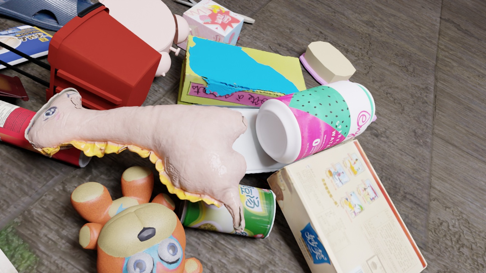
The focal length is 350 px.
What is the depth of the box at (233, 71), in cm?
63.9
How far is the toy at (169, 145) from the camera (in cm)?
40.3
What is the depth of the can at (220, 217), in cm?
46.6
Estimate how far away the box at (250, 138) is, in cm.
53.2
